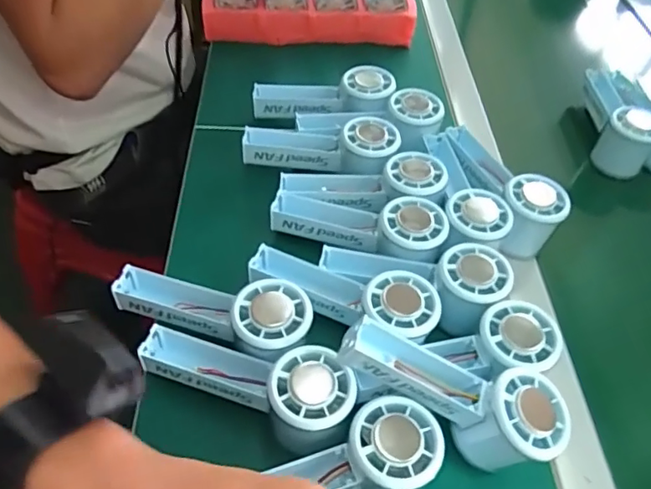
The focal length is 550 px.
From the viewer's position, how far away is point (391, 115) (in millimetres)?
560

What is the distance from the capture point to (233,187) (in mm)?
666

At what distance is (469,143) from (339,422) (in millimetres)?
342

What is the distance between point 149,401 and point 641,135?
543 millimetres

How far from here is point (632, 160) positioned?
0.595 m

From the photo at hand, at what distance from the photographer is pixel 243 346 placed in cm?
38.3

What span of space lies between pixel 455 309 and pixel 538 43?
1.452 meters

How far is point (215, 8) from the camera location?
0.696m

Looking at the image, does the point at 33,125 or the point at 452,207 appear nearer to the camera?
the point at 452,207

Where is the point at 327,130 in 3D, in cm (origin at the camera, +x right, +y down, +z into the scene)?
(0.2, -11.7, 55.9)

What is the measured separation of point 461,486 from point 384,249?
0.189m

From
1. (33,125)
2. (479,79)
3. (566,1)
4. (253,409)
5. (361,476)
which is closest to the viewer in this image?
(361,476)

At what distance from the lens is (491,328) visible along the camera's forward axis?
0.397 metres

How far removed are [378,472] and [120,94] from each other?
60.2 centimetres

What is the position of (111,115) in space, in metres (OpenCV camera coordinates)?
(-0.280, -0.168, 0.713)

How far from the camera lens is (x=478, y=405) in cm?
35.6

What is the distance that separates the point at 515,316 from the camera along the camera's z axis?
401mm

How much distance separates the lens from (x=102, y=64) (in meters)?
0.548

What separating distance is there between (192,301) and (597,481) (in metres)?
0.317

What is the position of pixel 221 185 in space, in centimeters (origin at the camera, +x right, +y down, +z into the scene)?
(-12.7, -7.2, 66.4)

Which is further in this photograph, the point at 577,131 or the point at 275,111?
the point at 577,131

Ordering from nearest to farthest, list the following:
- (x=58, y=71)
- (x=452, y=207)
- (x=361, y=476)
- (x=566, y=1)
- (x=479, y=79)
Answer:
(x=361, y=476)
(x=452, y=207)
(x=58, y=71)
(x=566, y=1)
(x=479, y=79)

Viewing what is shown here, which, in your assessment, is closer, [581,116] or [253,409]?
[253,409]
